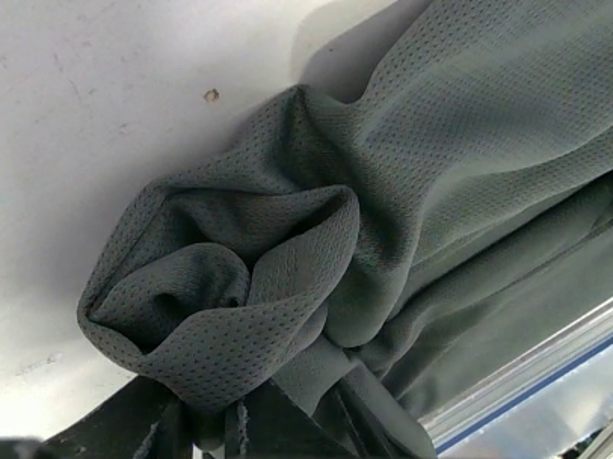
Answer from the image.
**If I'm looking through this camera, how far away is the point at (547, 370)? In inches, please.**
The camera is 15.5 inches from the point at (547, 370).

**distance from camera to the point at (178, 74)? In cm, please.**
9.9 centimetres, roughly.

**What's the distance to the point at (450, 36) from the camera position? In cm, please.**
Maybe 11.5 centimetres.

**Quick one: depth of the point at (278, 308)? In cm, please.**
That's 11.1 centimetres.

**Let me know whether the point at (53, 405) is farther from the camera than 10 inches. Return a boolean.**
False

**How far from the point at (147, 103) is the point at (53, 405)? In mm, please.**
They're about 93 millimetres apart.

